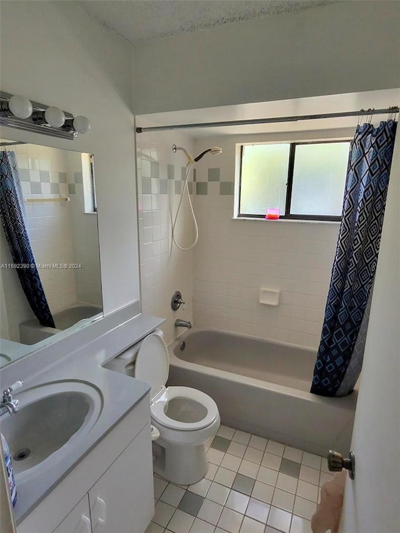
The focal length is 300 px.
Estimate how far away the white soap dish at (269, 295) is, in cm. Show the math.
Edge pixels: (258, 296), (280, 296)
Physical size ≈ 19.5 cm
Apparent size = 280 - 258 = 22 px
Distance = focal length × physical size / apparent size = 300 × 19.5 / 22 = 265.9 cm
